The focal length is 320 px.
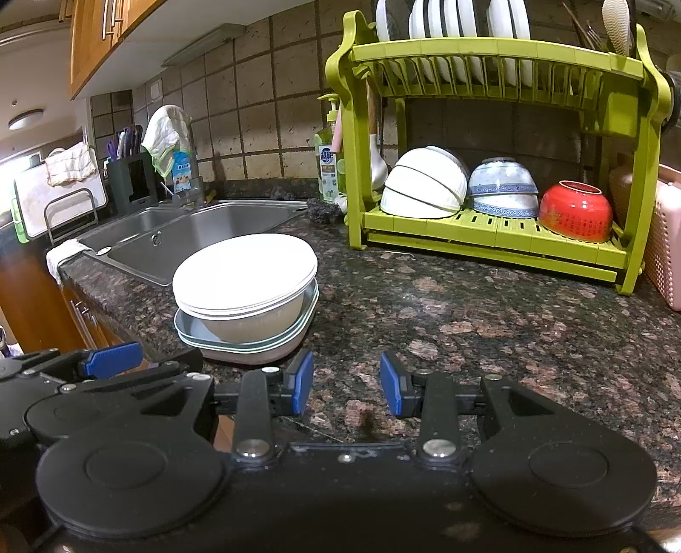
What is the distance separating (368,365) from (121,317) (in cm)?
33.1

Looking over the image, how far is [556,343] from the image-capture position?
251 mm

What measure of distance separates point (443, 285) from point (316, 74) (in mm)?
619

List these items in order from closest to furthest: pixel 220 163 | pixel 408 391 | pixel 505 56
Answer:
pixel 408 391
pixel 505 56
pixel 220 163

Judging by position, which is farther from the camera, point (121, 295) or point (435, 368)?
point (121, 295)

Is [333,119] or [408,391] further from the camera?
[333,119]

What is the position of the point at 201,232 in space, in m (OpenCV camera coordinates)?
(-0.435, -0.139, 0.861)

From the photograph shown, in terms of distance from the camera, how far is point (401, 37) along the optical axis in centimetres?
35.4

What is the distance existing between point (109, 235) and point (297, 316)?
3.395 feet

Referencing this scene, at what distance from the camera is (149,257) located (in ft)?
2.384

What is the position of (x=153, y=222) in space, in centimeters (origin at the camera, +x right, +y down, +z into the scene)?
(-71.5, -20.8, 98.9)

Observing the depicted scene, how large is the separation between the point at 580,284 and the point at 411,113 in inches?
18.17

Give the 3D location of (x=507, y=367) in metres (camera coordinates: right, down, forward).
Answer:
(0.131, 0.074, 0.234)

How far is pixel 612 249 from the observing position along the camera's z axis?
0.302m

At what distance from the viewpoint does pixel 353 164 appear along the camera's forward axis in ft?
1.354

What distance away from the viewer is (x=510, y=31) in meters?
0.269

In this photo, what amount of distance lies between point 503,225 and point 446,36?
10.83 inches

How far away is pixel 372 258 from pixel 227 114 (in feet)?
2.408

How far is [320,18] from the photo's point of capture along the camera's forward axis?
0.577 m

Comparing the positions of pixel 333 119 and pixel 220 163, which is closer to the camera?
pixel 333 119

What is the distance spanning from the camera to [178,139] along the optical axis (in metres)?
0.691

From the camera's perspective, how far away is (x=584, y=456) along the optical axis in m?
0.043

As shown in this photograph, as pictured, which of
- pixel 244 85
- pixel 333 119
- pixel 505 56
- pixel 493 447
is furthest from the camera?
pixel 244 85
